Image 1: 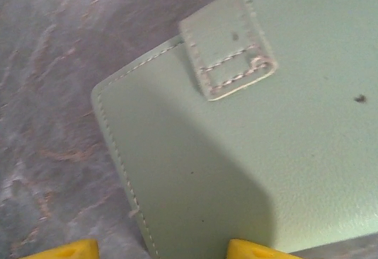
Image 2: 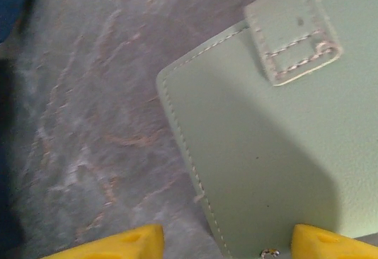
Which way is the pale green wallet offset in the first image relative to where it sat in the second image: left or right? left
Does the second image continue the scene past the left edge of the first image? yes
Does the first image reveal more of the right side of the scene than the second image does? yes
